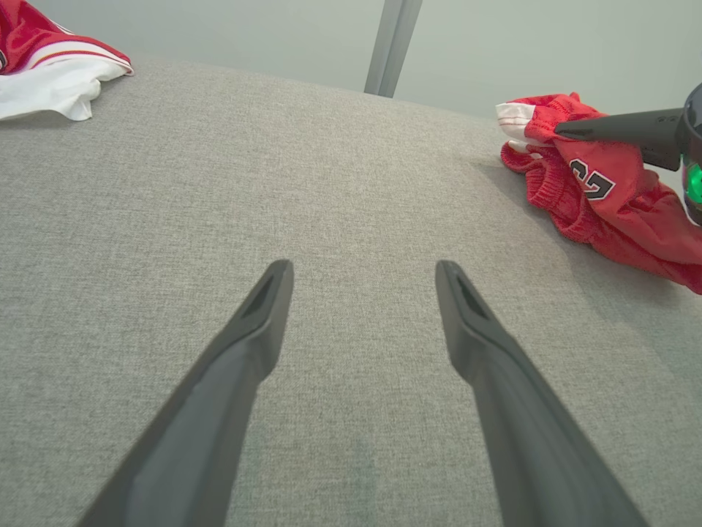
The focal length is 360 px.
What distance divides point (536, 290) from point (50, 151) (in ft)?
1.050

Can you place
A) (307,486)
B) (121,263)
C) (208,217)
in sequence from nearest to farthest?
(307,486) → (121,263) → (208,217)

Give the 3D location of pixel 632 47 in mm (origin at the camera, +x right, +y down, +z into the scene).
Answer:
(641, -490, 758)

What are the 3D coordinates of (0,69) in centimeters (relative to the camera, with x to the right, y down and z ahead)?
(-26.0, -14.3, 24.3)

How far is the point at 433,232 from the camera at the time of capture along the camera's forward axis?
0.243 m

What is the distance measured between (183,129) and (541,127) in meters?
0.268

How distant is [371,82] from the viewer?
0.706 meters

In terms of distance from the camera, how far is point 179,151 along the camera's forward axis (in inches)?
9.42

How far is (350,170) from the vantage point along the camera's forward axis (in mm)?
268

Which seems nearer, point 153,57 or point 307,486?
point 307,486

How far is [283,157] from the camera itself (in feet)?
0.855

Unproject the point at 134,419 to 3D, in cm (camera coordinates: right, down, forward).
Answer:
(-8.5, 6.1, 13.8)

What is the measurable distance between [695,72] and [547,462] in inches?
49.33

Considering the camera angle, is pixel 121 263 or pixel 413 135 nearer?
pixel 121 263

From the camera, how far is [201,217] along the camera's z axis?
0.671 feet

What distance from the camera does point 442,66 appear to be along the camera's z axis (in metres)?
0.717

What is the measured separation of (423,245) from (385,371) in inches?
3.65

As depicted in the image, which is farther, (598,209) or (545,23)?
(545,23)

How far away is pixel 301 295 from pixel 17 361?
12.1cm

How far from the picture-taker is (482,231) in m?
0.258

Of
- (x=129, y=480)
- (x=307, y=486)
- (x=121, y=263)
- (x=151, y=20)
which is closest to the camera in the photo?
(x=129, y=480)

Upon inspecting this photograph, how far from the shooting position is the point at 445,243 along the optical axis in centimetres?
23.9

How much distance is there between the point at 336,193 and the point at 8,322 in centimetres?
18.4
